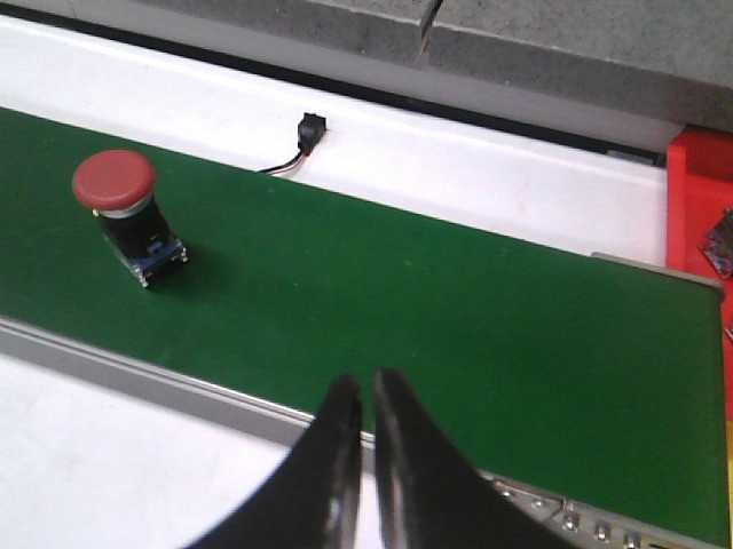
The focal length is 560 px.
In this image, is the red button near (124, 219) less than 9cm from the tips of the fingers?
no

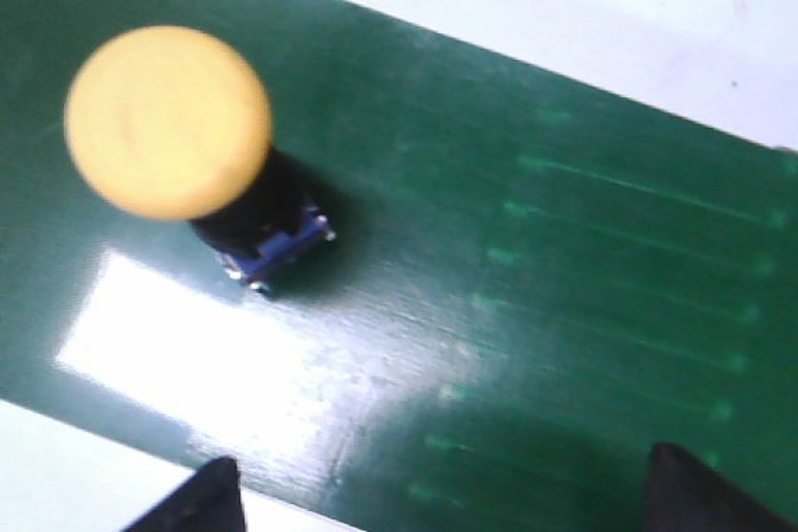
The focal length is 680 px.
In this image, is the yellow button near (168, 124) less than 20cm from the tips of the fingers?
yes

